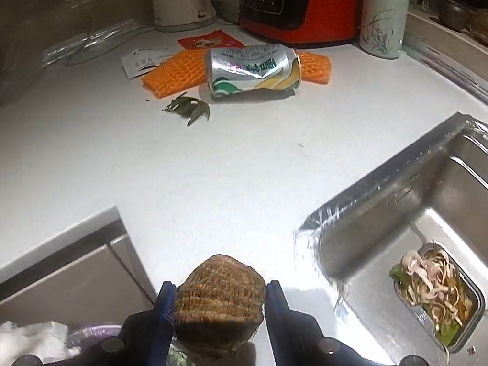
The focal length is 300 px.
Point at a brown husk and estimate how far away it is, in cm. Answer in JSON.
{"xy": [221, 308], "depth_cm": 10.5}
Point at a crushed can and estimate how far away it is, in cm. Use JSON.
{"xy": [254, 72], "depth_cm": 30.5}
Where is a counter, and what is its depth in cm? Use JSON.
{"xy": [106, 160], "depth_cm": 29.9}
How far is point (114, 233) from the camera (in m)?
0.291
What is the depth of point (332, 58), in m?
0.418
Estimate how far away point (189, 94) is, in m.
0.366
